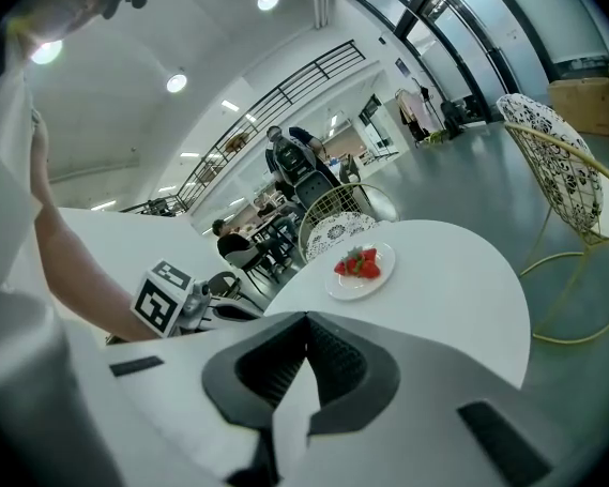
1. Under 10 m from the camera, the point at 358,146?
yes
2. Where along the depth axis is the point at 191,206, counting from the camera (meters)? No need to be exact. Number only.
5.0
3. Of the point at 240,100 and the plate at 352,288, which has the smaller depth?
plate at 352,288
